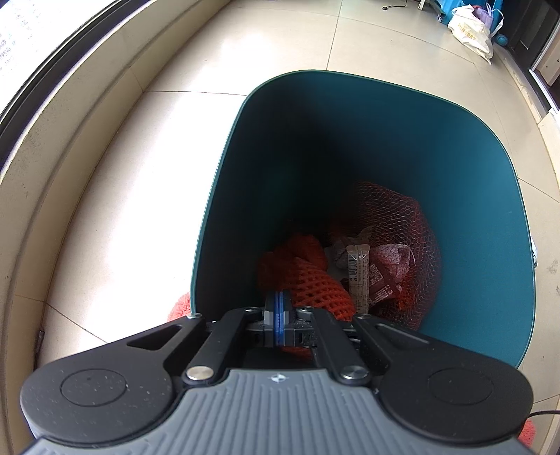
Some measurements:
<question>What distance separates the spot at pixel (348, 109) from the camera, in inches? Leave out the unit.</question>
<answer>8.0</answer>
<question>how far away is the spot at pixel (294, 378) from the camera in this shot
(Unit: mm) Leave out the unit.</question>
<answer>60</answer>
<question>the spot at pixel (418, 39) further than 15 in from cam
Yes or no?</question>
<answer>yes</answer>
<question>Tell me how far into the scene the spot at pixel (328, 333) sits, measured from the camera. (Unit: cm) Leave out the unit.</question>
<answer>8.3</answer>
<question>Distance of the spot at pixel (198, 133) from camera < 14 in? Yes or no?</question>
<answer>no</answer>
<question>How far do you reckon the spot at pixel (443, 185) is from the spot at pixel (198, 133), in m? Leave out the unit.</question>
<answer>0.452</answer>
